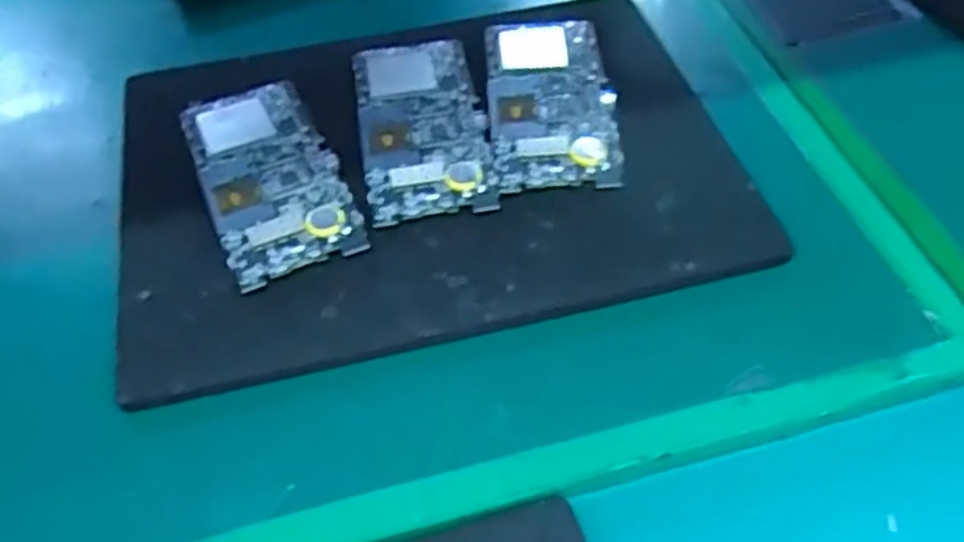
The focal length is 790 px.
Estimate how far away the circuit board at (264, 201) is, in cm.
45.6
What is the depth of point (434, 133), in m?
0.474
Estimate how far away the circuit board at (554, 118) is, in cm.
48.9
